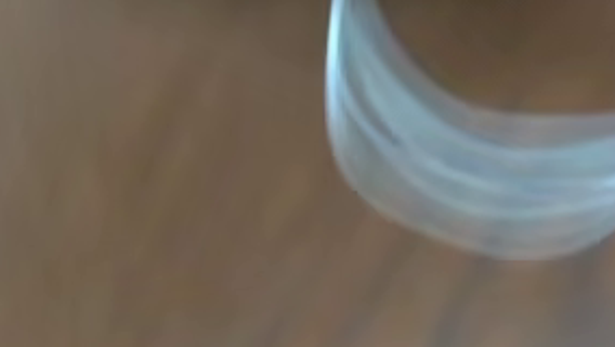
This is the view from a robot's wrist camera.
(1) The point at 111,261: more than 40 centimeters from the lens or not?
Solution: No
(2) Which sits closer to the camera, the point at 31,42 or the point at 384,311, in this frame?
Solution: The point at 384,311
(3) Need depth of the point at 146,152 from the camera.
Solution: 21.4 centimeters
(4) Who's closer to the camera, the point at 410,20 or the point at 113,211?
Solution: The point at 410,20
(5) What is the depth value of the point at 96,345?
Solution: 22.1 centimeters
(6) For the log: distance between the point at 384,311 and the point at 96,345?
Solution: 9.6 centimeters
